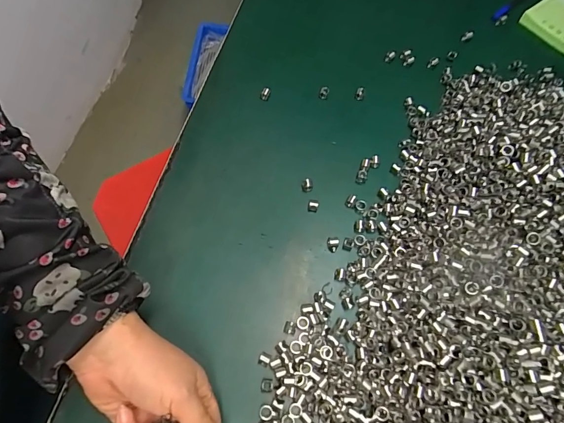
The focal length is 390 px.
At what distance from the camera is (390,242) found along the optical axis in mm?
363

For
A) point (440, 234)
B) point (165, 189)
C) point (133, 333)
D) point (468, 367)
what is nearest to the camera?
point (133, 333)

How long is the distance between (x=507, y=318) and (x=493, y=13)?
410 mm

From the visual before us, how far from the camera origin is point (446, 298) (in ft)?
1.05

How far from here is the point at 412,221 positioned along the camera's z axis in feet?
1.21

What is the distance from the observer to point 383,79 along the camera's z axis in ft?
1.50

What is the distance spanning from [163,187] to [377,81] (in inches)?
10.58

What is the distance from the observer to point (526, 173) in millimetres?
355

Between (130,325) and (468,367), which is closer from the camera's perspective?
(130,325)

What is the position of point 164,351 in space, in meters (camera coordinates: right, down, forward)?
(-0.080, 0.095, 0.264)

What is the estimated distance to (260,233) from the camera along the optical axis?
37.2cm

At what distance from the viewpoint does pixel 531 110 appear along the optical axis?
40.2cm

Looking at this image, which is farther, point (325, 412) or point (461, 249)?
point (461, 249)

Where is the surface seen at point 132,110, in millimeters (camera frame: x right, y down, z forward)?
(-570, -383, 1484)

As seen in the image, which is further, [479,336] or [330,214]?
[330,214]

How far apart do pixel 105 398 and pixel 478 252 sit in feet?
1.00

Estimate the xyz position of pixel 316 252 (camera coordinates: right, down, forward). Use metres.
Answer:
(0.032, 0.038, 0.363)

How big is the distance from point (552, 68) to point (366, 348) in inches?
16.25

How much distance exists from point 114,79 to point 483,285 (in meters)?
1.52

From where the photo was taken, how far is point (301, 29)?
55.5cm

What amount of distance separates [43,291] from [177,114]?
4.350 ft

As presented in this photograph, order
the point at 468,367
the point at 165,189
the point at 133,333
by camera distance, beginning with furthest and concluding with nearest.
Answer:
1. the point at 165,189
2. the point at 468,367
3. the point at 133,333

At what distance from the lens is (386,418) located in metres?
0.30
